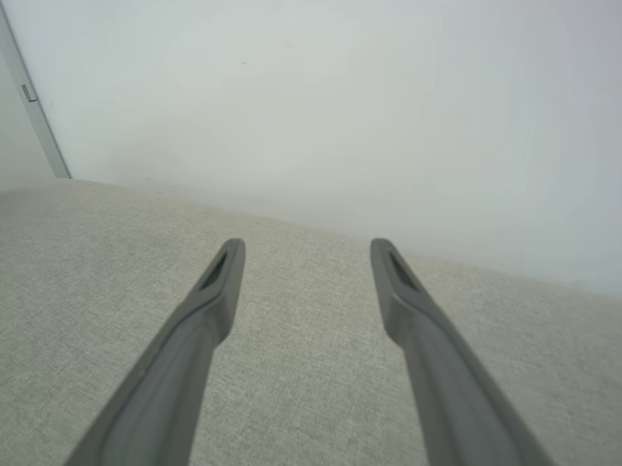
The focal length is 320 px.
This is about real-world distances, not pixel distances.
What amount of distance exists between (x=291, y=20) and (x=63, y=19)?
1.499ft

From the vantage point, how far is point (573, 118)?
343 millimetres

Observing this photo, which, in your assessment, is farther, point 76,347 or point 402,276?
point 76,347

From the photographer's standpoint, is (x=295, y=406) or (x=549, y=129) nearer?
(x=295, y=406)

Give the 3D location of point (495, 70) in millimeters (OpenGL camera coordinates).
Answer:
(205, 182, -349)

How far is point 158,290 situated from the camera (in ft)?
0.845

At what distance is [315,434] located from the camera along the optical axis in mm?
168

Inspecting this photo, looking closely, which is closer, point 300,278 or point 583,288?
point 300,278

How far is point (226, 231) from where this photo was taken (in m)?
0.351

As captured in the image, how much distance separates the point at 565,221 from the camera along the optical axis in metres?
0.395

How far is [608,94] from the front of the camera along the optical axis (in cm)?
32.2

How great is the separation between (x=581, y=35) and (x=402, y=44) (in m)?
0.177

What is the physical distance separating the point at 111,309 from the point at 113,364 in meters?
0.055

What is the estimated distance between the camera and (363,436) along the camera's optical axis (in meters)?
0.167

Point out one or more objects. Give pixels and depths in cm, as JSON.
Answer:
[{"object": "pale wall", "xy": [344, 98], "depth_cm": 42.5}]

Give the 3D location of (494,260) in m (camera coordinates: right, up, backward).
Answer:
(0.261, -0.039, -0.454)

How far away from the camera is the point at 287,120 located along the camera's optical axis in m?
0.471

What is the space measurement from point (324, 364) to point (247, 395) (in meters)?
0.051
